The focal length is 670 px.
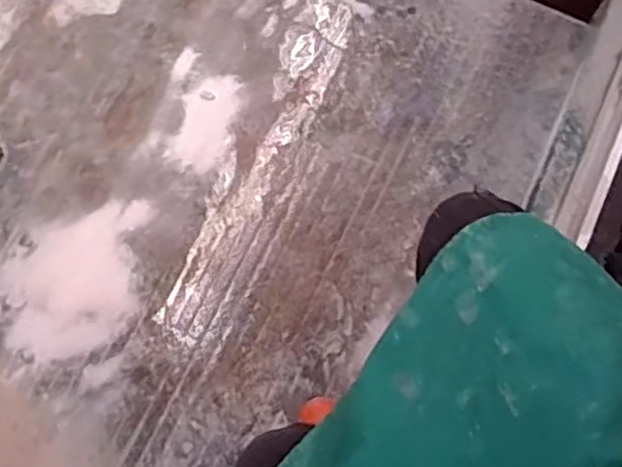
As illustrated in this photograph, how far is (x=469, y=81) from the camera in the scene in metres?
1.26

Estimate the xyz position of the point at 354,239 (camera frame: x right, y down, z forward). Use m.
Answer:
(0.084, 0.009, 1.234)

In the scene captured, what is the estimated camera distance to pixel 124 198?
1291 mm

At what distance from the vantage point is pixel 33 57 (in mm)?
1370

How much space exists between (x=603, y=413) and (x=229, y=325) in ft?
2.79

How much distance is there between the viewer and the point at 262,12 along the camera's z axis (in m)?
1.31

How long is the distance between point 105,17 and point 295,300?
689 millimetres

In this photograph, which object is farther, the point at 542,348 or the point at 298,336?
the point at 298,336

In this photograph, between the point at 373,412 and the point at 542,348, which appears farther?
the point at 373,412

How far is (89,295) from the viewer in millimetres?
1278

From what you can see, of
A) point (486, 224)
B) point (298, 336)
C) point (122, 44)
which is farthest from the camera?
point (122, 44)

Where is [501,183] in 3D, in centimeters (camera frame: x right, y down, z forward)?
(35.5, -9.3, 120.7)

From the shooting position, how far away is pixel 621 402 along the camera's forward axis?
0.47 metres

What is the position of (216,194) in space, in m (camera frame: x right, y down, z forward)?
(-0.175, -0.076, 1.276)

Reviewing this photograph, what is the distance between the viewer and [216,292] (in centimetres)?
124.9

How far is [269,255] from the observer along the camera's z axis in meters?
1.25

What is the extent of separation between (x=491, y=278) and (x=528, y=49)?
832mm

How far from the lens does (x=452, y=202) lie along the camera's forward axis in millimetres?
615

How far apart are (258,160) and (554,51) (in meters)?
0.62

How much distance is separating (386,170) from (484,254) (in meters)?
0.70

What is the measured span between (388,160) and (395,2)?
0.33m

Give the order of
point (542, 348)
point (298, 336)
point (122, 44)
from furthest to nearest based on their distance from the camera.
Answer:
point (122, 44), point (298, 336), point (542, 348)

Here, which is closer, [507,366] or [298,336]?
[507,366]
